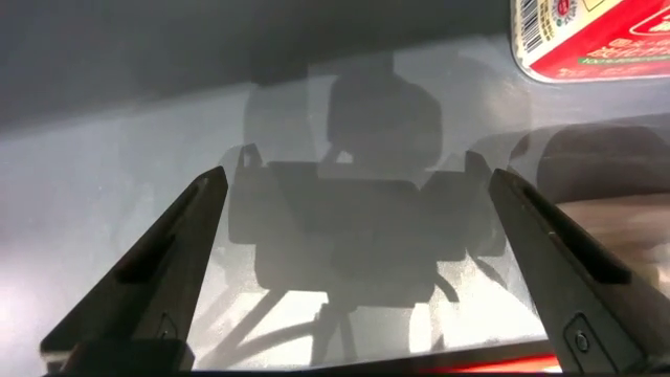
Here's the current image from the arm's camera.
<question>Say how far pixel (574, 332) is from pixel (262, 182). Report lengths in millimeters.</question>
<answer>roughly 120 millimeters</answer>
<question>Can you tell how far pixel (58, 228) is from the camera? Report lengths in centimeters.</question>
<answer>15.5 centimeters or so.</answer>
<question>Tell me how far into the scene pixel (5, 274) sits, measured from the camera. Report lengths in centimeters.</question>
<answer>I'd estimate 15.7 centimeters.</answer>
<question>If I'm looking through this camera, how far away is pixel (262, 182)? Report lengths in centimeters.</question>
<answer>Looks like 15.1 centimeters.</answer>
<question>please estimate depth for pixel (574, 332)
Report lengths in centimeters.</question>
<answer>Somewhere near 8.1 centimeters.</answer>
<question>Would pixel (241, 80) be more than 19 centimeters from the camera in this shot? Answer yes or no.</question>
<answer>No.</answer>
